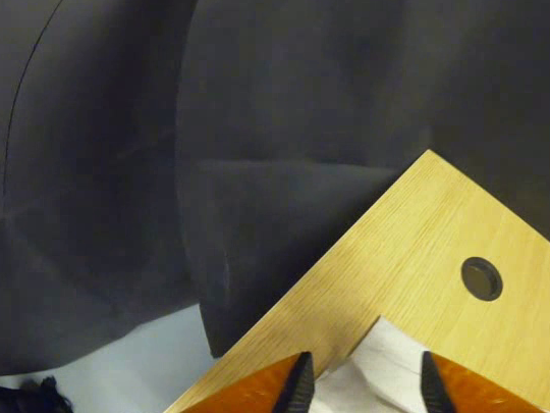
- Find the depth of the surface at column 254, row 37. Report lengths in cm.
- 27.6 cm, roughly.
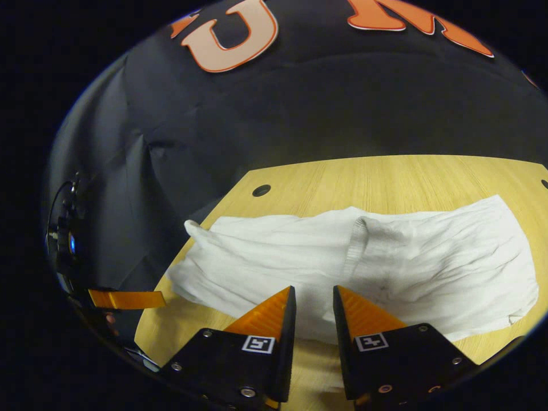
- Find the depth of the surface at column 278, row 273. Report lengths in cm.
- 25.3 cm, roughly.
